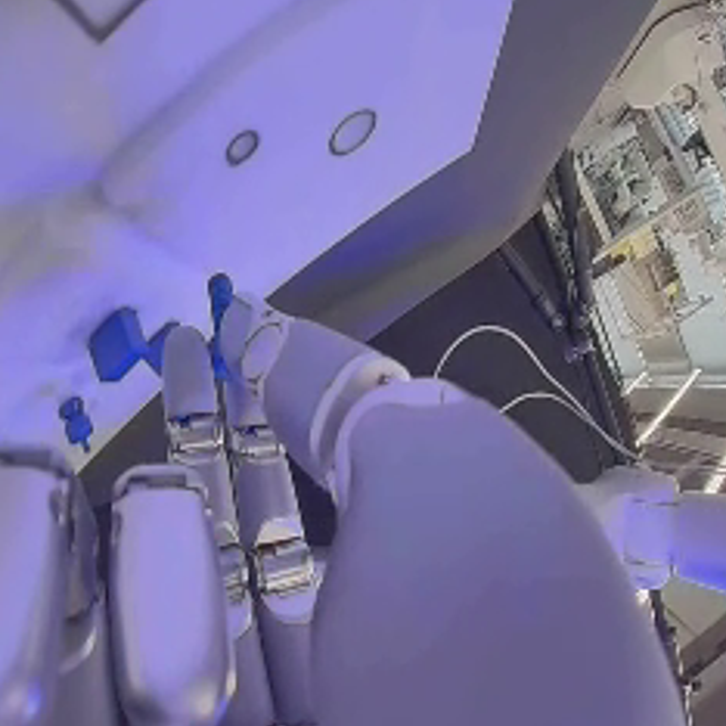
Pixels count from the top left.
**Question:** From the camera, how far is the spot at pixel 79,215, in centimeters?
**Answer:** 11.4 cm

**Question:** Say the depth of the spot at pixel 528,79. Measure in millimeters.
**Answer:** 227 mm

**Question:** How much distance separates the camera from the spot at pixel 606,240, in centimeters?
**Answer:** 285.7 cm

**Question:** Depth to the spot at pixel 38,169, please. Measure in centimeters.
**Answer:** 9.2 cm

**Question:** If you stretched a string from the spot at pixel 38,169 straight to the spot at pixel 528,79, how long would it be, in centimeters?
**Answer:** 24.7 cm

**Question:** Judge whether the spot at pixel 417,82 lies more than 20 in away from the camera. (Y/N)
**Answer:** N

